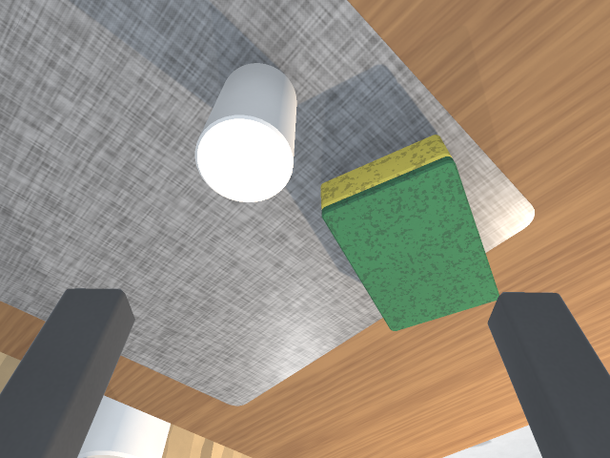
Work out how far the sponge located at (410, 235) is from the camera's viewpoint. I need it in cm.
23.3 centimetres
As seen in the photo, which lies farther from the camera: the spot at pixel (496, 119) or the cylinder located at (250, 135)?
the spot at pixel (496, 119)
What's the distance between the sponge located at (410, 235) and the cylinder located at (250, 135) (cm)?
11.6 centimetres
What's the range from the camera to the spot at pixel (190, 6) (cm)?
19.2 centimetres
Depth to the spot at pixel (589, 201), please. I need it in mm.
257 millimetres
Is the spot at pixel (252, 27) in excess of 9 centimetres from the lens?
yes
